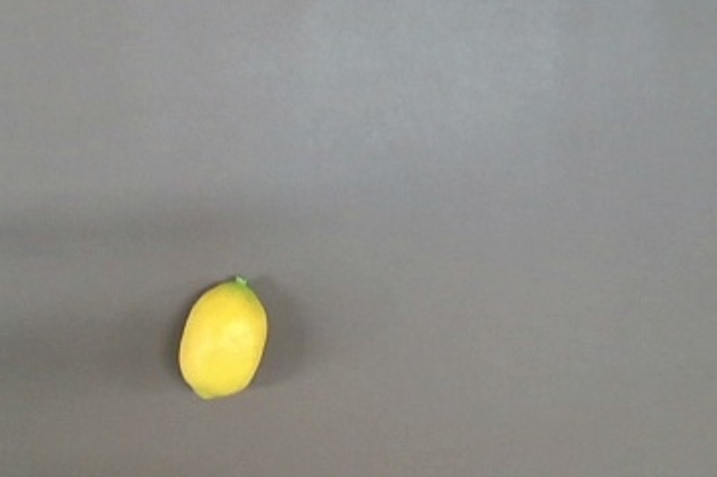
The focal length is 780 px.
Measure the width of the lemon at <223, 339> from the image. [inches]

2.5 in

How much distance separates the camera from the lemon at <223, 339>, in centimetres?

55.2 cm

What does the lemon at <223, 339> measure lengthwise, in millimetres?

92 mm

